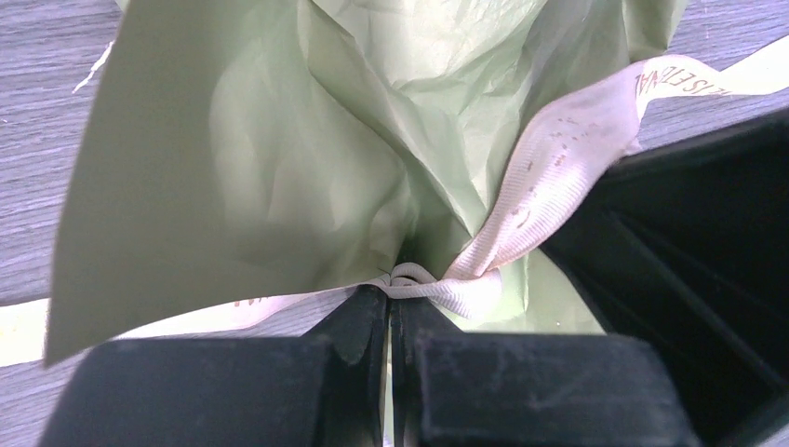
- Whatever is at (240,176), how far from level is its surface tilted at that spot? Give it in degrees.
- around 36 deg
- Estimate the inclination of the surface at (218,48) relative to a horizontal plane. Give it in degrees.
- around 19 deg
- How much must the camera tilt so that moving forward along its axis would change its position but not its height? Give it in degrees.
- around 71 deg
